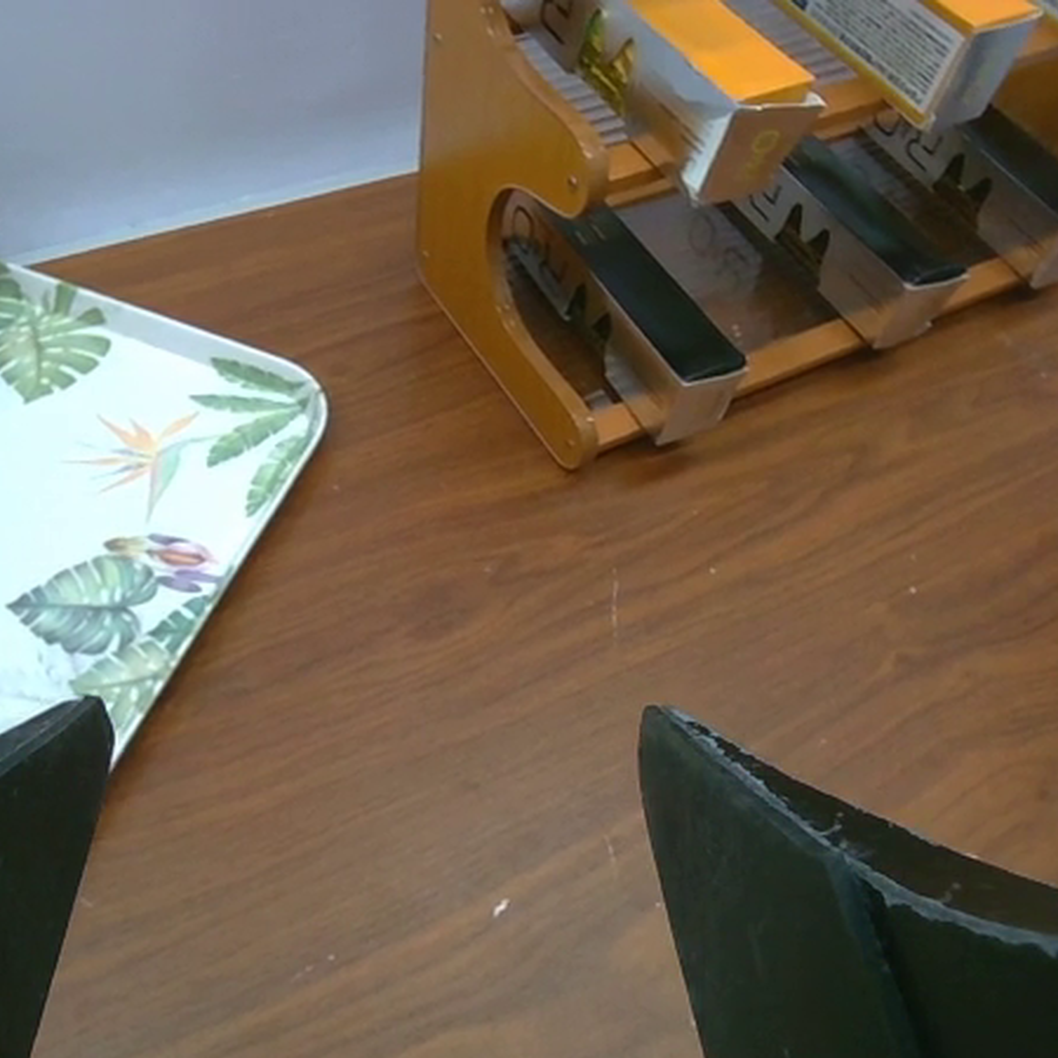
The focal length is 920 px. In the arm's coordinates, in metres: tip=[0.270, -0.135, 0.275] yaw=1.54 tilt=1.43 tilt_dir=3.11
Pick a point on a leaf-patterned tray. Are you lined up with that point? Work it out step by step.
Leaf-patterned tray: at (17, 499)
Going straight down, the gripper lands at: (383, 992)
Gap right in the image ≈ -0.195 m
Gap up in the image ≈ 0.235 m
Image right, in the arm's axes = (cos(yaw), sin(yaw)) = (cos(1.54), sin(1.54)) = (0.031, 1.000)
Image up, in the arm's axes = (-sin(yaw), cos(yaw)) = (-1.000, 0.031)
Move = gap right × image right + gap up × image up = -0.195 × (0.031, 1.000) + 0.235 × (-1.000, 0.031) = (-0.241, -0.188) m
New position = tip + move = (0.270, -0.135) + (-0.241, -0.188) = (0.029, -0.323) m
Distance to move = √((-0.241)² + (-0.188)²) = 0.306 m
Lined up (within 0.02 m)? 0.306 ≥ 0.02, so no
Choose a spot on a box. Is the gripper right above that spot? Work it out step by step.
Box: at (936, 57)
Going straight down, the gripper lands at: (383, 992)
Gap right in the image ≈ 0.241 m
Gap up in the image ≈ 0.351 m
Image right, in the arm's axes = (cos(yaw), sin(yaw)) = (cos(1.54), sin(1.54)) = (0.031, 1.000)
Image up, in the arm's axes = (-sin(yaw), cos(yaw)) = (-1.000, 0.031)
Move = gap right × image right + gap up × image up = 0.241 × (0.031, 1.000) + 0.351 × (-1.000, 0.031) = (-0.344, 0.252) m
New position = tip + move = (0.270, -0.135) + (-0.344, 0.252) = (-0.074, 0.117) m
Distance to move = √((-0.344)² + 0.252²) = 0.426 m
Lined up (within 0.02 m)? 0.426 ≥ 0.02, so no
